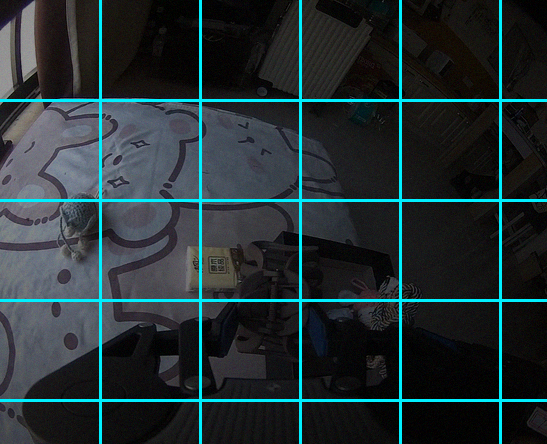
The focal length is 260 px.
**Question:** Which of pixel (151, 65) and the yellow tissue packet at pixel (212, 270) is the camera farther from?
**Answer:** pixel (151, 65)

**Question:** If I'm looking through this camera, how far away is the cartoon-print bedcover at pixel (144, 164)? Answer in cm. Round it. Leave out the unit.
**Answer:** 37

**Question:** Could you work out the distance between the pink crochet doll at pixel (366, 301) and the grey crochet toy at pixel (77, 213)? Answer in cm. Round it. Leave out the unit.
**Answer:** 41

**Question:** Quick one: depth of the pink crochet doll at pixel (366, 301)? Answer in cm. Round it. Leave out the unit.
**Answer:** 35

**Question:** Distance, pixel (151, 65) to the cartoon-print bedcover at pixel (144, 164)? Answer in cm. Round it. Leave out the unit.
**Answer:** 73

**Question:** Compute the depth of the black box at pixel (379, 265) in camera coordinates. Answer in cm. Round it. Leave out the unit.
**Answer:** 40

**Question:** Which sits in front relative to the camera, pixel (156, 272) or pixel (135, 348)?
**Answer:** pixel (135, 348)

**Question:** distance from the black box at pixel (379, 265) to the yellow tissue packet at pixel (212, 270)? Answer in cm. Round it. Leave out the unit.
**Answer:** 27

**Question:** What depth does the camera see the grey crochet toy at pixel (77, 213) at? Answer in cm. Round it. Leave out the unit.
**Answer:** 24

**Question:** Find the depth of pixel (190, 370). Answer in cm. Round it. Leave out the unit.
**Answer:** 7

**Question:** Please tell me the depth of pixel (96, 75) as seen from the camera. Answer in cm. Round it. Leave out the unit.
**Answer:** 46

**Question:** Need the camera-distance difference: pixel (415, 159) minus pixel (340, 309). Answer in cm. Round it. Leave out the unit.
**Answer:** 100

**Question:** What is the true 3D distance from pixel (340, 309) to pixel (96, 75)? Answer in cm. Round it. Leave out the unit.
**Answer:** 83

